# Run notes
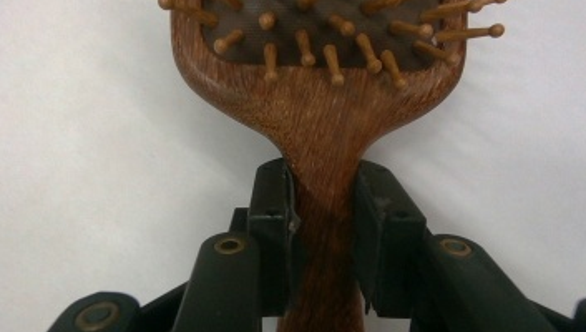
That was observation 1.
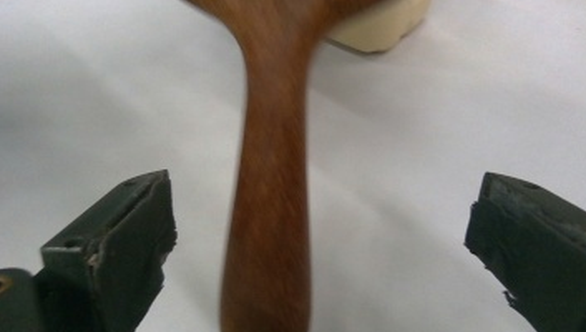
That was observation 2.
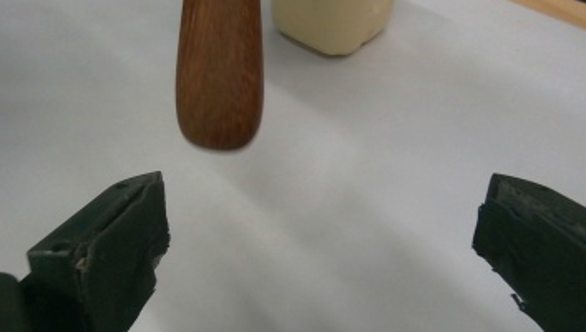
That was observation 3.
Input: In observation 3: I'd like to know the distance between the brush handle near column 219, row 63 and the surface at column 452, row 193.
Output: ~16.2 cm
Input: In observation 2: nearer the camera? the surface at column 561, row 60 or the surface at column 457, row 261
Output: the surface at column 457, row 261
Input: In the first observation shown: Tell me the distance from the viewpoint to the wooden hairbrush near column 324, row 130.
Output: ~8.1 cm
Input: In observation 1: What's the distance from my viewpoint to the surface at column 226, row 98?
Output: ~7.9 cm
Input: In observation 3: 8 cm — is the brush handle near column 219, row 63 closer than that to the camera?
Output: no
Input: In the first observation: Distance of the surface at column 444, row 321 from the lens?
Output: ~6.4 cm
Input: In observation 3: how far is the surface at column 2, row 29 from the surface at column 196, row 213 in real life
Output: ~26.5 cm
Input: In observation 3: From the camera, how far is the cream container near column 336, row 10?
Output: ~25.1 cm
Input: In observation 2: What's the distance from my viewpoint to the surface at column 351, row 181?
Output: ~21.1 cm
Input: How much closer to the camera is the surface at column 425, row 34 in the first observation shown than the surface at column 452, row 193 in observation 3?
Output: 13.2 cm
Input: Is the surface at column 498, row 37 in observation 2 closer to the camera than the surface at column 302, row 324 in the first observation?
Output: no
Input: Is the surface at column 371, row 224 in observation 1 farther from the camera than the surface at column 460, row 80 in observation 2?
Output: no
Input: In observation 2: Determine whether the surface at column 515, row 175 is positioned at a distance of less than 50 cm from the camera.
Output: yes
